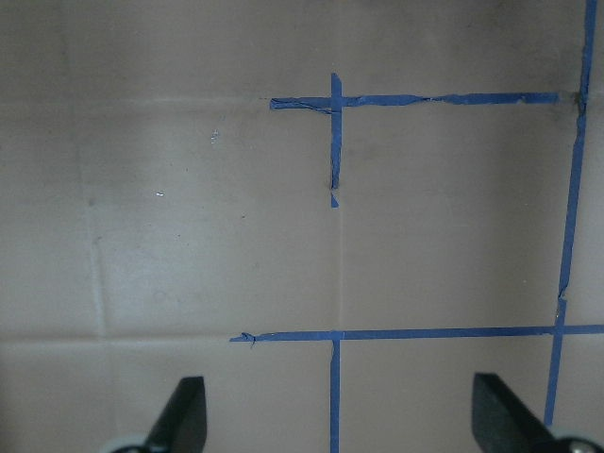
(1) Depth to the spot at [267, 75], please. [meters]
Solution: Around 0.415 meters.
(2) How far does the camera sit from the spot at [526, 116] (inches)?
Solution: Around 16.7 inches.
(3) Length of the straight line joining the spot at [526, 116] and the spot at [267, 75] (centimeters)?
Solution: Approximately 25.3 centimeters.
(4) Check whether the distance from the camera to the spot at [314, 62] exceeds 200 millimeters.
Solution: Yes
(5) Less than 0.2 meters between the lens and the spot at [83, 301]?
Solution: No
